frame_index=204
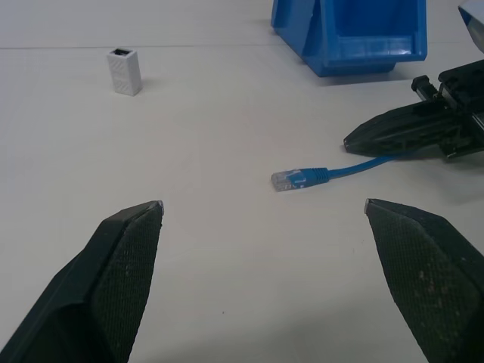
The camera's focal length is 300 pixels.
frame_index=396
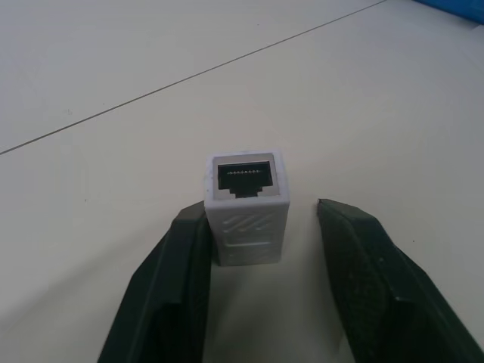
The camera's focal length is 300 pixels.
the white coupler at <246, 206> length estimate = 34 millimetres
